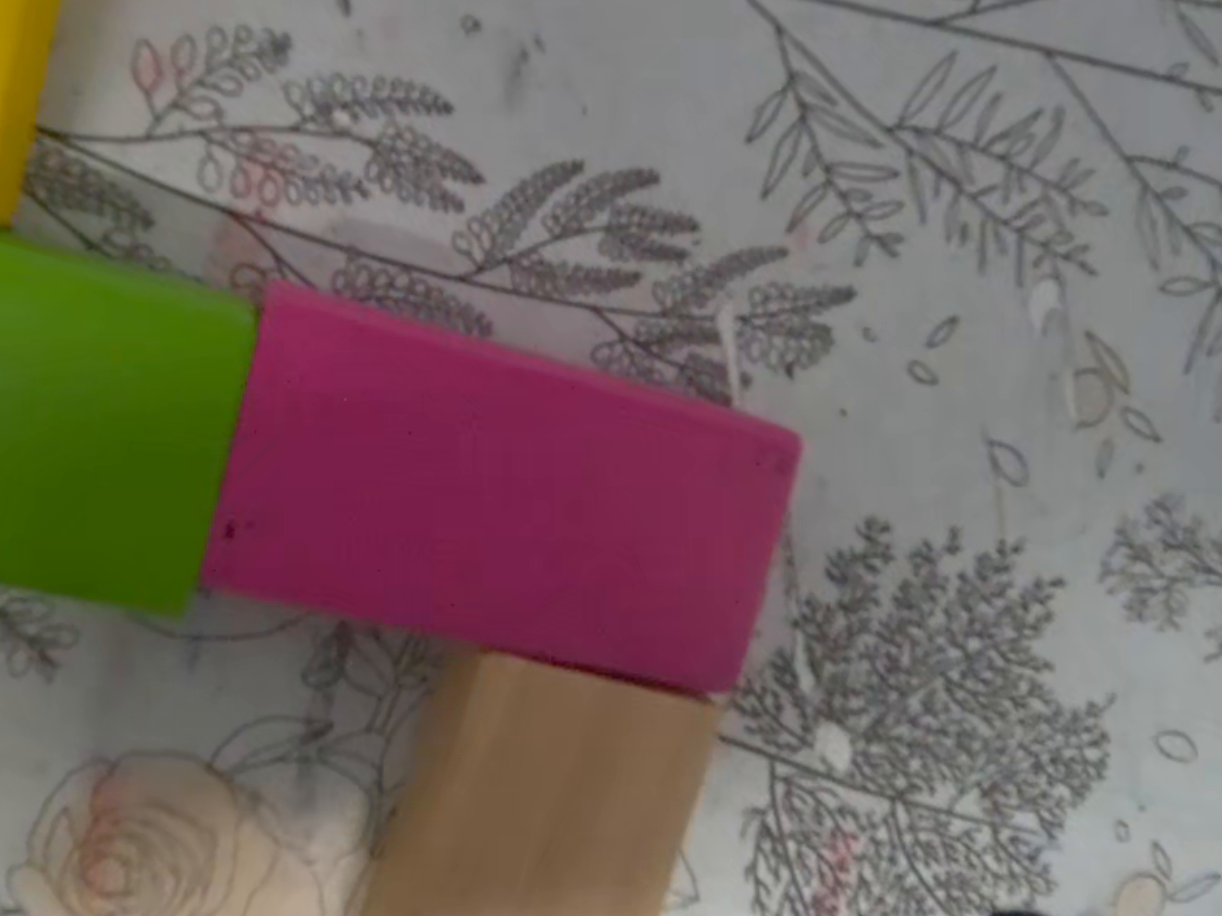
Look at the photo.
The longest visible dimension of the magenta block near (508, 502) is 5.9 centimeters.
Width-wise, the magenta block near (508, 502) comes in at 2.8 centimeters.
